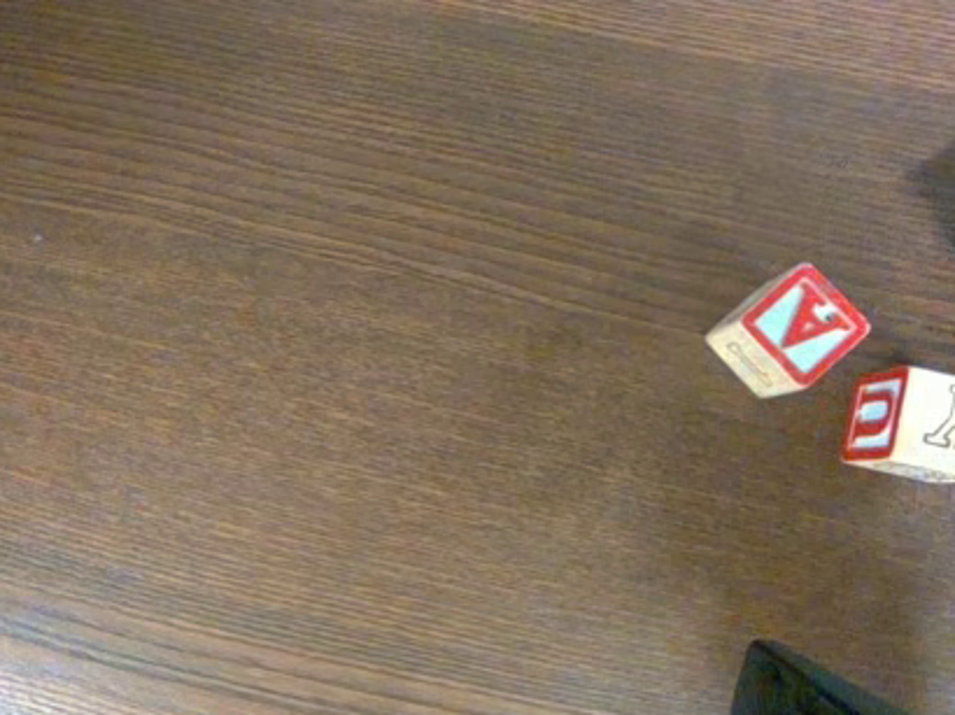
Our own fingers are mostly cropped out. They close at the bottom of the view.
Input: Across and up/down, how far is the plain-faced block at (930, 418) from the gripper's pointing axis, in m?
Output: The gripper should go 0.174 metres to the right and 0.029 metres down.
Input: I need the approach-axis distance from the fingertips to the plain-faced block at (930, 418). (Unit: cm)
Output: Around 13.8 centimetres forward.
